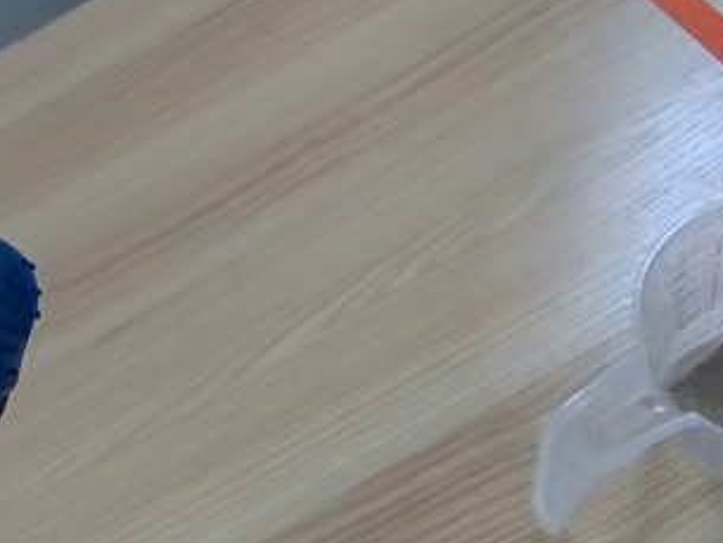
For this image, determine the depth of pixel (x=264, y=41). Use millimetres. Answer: 552 mm
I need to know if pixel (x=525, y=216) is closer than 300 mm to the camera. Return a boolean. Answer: False
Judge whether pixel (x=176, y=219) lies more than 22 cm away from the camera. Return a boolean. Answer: True
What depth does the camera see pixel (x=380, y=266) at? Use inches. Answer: 17.9 in
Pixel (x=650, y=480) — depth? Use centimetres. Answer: 37.4 cm
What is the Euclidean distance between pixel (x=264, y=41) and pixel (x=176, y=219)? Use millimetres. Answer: 128 mm
